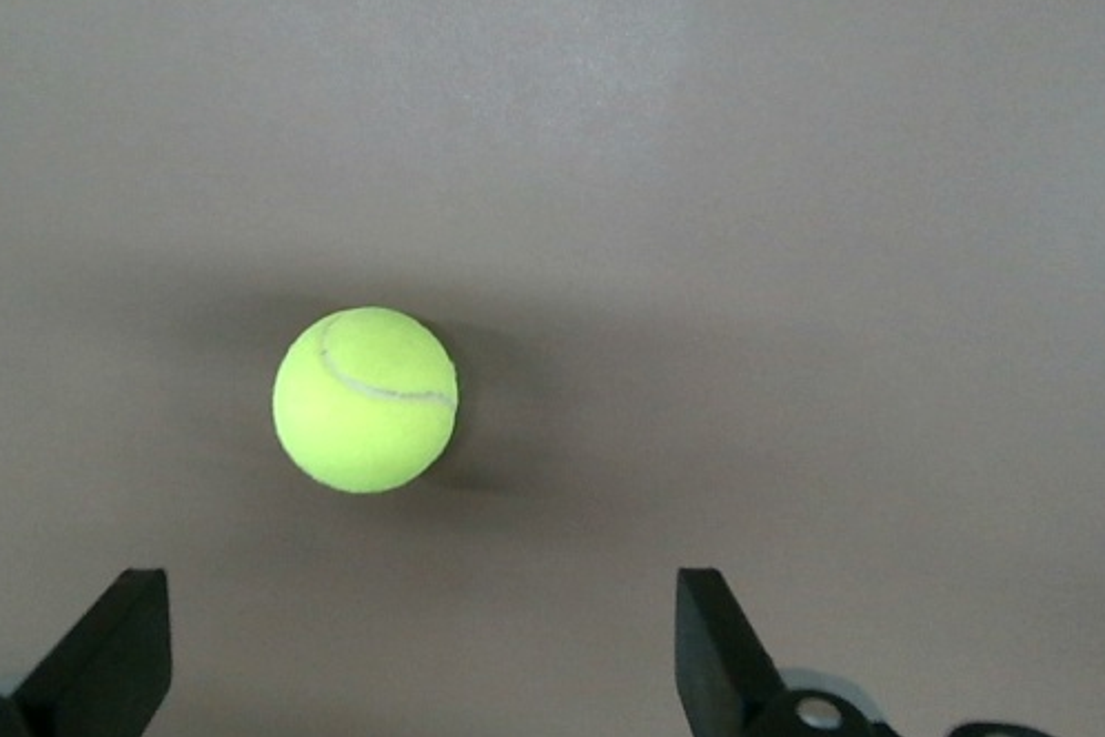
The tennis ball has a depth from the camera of 28.9 centimeters.
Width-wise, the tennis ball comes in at 6.4 centimeters.
